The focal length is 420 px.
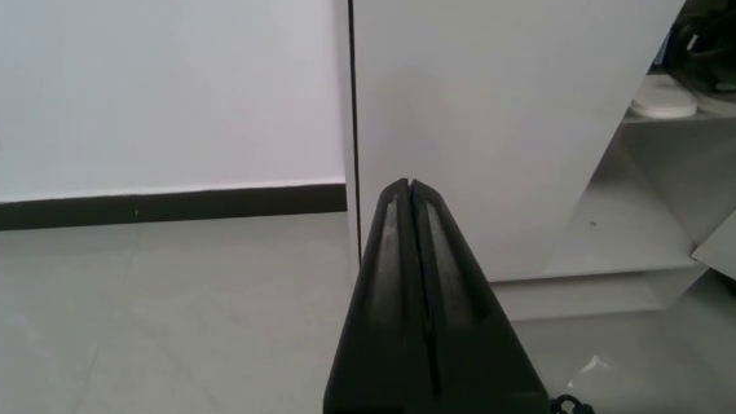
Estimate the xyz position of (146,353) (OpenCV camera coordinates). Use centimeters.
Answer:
(-31.0, 20.6, 58.0)

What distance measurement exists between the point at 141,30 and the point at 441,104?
15.91 inches

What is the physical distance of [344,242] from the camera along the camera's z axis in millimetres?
684

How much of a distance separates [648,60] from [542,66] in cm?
8.1

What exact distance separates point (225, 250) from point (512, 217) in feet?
1.52

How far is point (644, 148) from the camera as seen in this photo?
61.7cm

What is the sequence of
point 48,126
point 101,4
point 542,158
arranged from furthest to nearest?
point 48,126 > point 101,4 > point 542,158

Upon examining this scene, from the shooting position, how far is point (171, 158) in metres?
0.64

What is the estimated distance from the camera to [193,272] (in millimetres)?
658

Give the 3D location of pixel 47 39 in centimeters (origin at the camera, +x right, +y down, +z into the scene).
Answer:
(-38.7, -20.2, 50.4)

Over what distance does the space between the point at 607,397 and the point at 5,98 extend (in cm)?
89.9

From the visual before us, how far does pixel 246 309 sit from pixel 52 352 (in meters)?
0.27

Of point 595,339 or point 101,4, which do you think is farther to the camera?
point 595,339

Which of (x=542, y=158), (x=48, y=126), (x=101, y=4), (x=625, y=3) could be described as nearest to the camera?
(x=625, y=3)

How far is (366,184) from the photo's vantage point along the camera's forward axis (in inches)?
14.43

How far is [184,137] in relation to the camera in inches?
24.12

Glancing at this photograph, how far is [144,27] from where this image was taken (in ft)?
1.65

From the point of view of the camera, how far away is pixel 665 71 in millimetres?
428

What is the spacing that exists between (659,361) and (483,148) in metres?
0.48

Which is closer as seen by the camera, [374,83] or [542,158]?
[374,83]

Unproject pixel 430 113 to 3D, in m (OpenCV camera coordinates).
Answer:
(0.048, -0.072, 0.319)

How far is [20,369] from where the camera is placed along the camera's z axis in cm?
56.8

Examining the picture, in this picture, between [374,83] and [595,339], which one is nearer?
[374,83]
